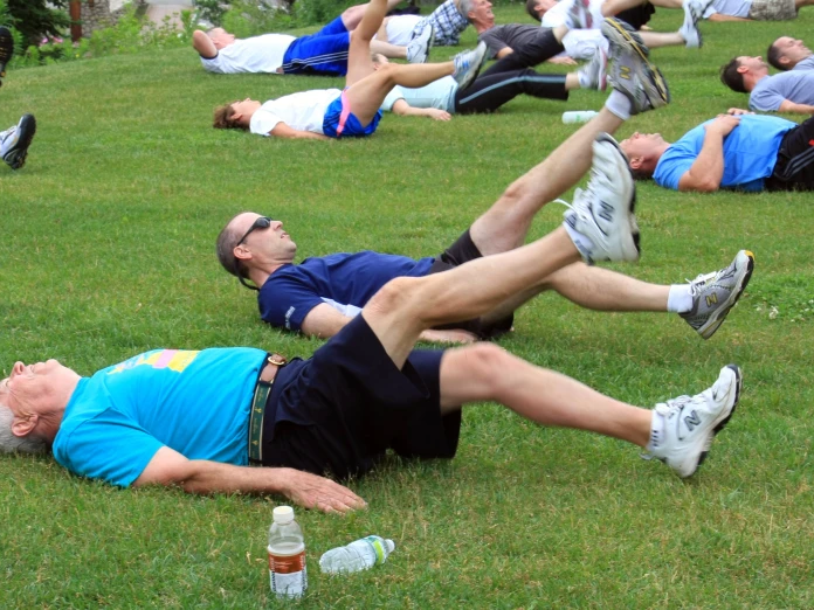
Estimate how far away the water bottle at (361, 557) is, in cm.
350.4
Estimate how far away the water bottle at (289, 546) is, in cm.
326.0
